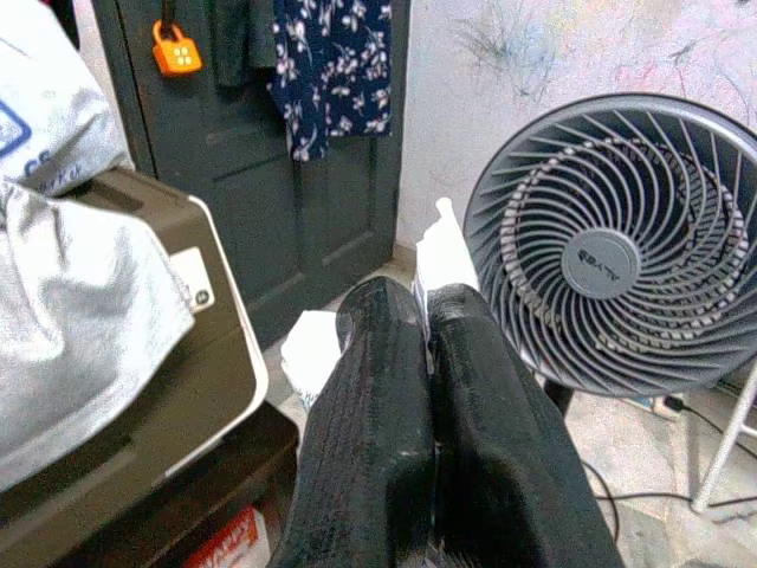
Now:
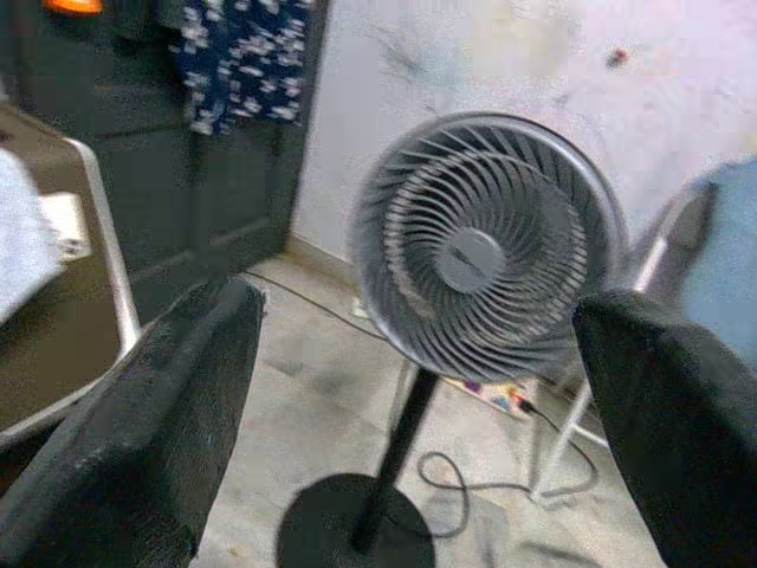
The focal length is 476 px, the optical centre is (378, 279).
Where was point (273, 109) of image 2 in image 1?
[365, 124]
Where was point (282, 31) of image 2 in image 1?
[364, 46]
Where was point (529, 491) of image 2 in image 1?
[690, 501]
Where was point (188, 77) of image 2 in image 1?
[285, 109]
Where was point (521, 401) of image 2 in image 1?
[667, 398]
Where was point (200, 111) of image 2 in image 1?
[301, 139]
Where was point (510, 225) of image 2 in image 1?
[643, 215]
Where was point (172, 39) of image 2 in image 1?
[267, 77]
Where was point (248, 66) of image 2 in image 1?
[338, 87]
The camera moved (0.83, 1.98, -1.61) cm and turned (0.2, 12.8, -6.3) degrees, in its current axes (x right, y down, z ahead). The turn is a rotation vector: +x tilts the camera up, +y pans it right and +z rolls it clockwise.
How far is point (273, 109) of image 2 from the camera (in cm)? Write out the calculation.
Same point in image 1: (365, 124)
Lens distortion: small
Corrected for the turn = (365, 124) rotated by (-0.2, -12.8, 6.3) degrees = (274, 115)
Parallax in y = 115 - 109 = 6 px, too small to triangulate
Depth by eye ~ 109.1 cm
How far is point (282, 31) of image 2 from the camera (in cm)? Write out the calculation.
Same point in image 1: (364, 46)
Lens distortion: small
Corrected for the turn = (364, 46) rotated by (-0.2, -12.8, 6.3) degrees = (282, 36)
Parallax in y = 36 - 31 = 5 px, too small to triangulate
Depth by eye ~ 102.3 cm
